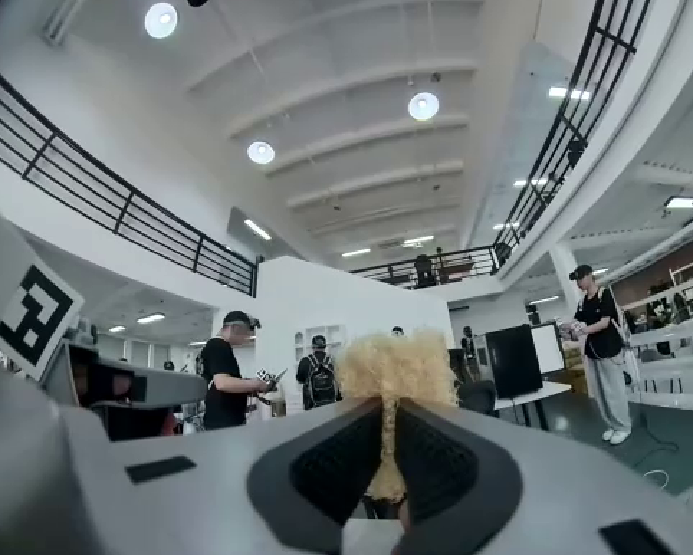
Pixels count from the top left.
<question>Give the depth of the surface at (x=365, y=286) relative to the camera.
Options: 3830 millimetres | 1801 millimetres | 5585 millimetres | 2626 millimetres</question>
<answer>3830 millimetres</answer>
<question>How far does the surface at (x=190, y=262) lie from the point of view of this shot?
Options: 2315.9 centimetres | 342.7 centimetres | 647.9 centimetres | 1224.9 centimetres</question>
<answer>342.7 centimetres</answer>
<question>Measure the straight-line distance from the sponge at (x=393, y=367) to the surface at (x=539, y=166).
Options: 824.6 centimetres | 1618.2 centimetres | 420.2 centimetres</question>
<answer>420.2 centimetres</answer>
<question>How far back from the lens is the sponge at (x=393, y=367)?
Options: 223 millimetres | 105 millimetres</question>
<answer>105 millimetres</answer>
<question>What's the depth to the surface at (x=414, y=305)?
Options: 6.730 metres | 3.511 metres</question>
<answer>3.511 metres</answer>
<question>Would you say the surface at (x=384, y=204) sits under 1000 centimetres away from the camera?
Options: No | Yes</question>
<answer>Yes</answer>
